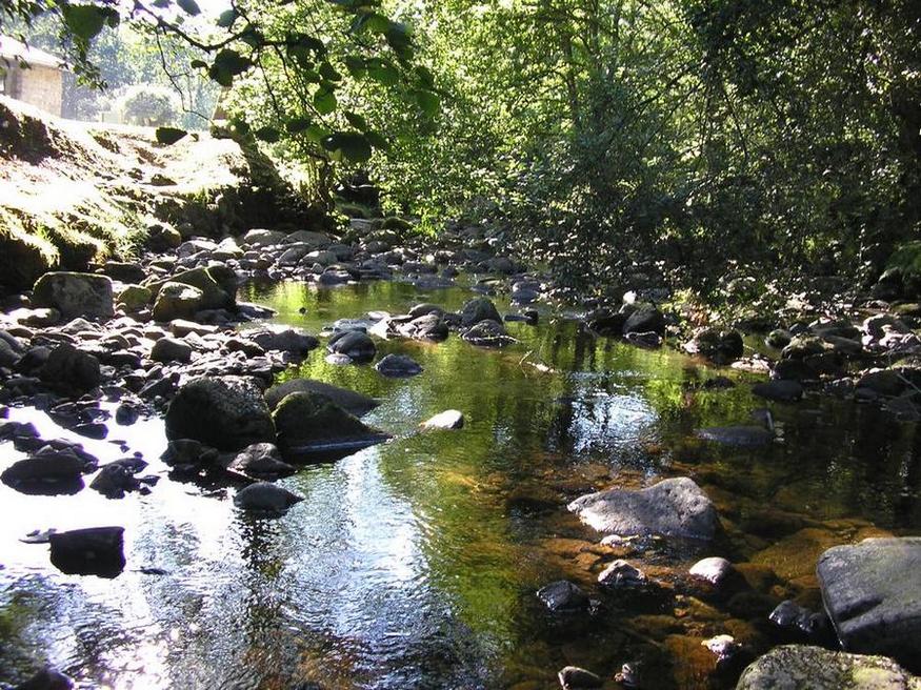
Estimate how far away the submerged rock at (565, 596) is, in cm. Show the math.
Edge pixels: (537, 599), (586, 593)
Real size ≈ 28.9 cm
Apparent size = √((586 − 537)² + (599 − 593)²) = 49 px
Focal length ≈ 860 px
Distance = focal length × real size ÷ apparent size = 860 × 28.9 ÷ 49 = 507.2 cm
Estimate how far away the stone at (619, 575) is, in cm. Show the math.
Edge pixels: (596, 580), (647, 577)
Real size ≈ 32.0 cm
Apparent size = √((647 − 596)² + (580 − 577)²) = 51 px
Distance = focal length × real size ÷ apparent size = 860 × 32.0 ÷ 51 = 539.6 cm
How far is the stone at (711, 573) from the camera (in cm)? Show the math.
Edge pixels: (688, 571), (734, 571)
Real size ≈ 29.9 cm
Apparent size = 734 − 688 = 46 px
Distance = focal length × real size ÷ apparent size = 860 × 29.9 ÷ 46 = 559.0 cm
